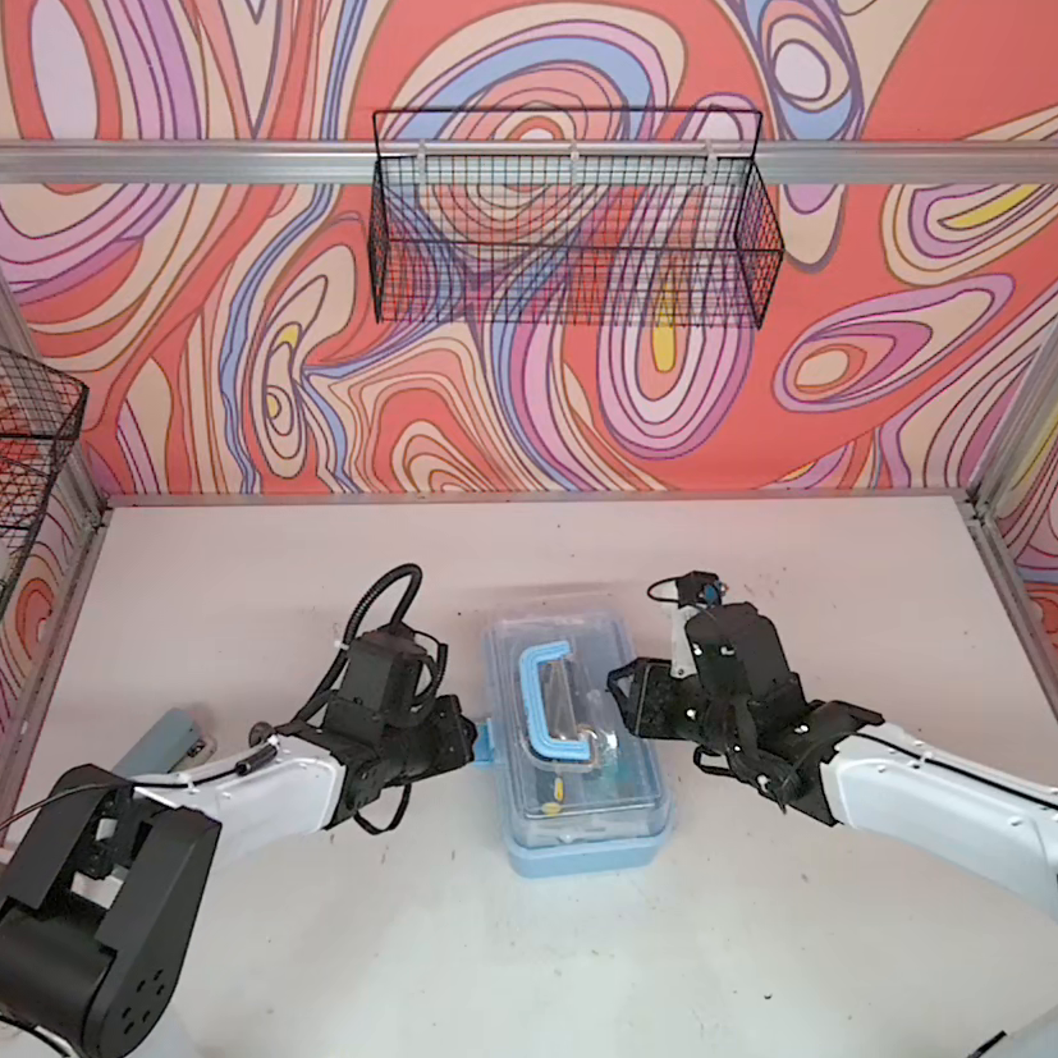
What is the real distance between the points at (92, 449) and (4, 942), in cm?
86.7
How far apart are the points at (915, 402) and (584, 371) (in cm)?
42.5
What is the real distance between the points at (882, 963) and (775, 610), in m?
0.420
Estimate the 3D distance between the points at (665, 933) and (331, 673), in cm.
40.2
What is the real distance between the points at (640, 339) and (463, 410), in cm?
23.4
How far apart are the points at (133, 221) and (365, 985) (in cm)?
80.4
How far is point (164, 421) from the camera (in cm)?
118.1
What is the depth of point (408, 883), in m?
0.920
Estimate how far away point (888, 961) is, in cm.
86.5
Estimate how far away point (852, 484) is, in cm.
128.3
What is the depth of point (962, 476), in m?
1.282
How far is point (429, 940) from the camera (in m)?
0.871
